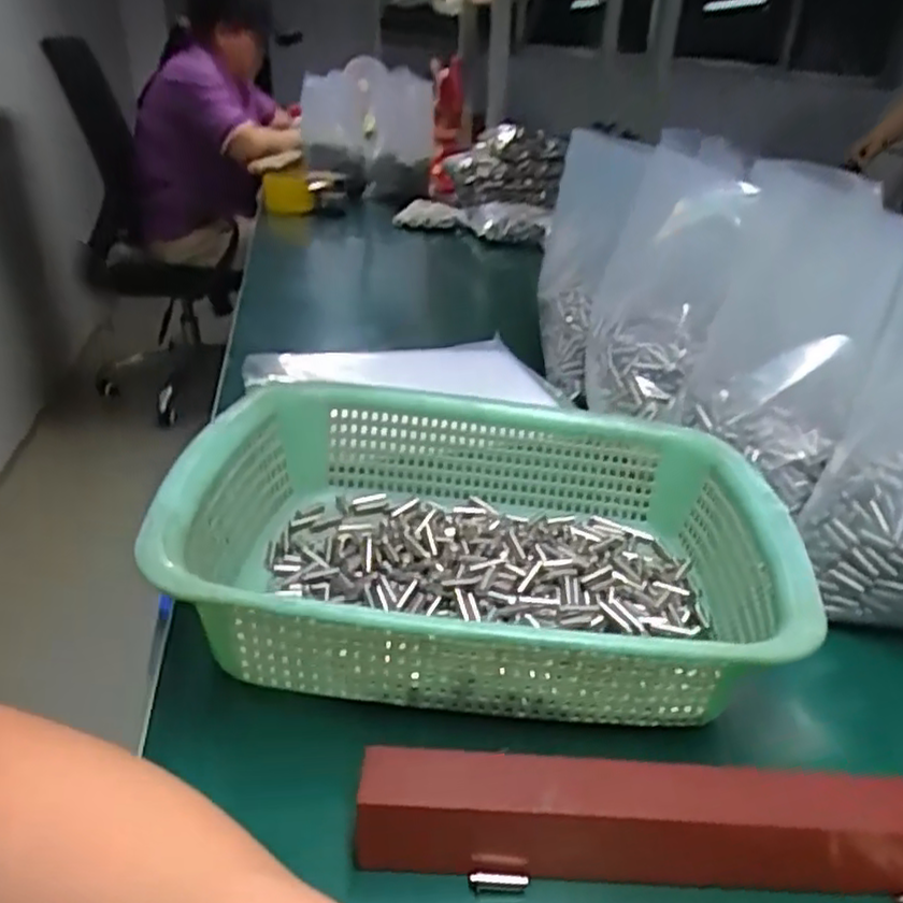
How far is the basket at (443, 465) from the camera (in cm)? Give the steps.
Edge pixels: (136, 538), (828, 620)
Physical span ≈ 36.7 cm
Apparent span = √((828 - 136)² + (620 - 538)²) = 697 px
Focal length ≈ 760 px
Depth = focal length · physical span / apparent span = 760 · 36.7 / 697 = 40.0 cm
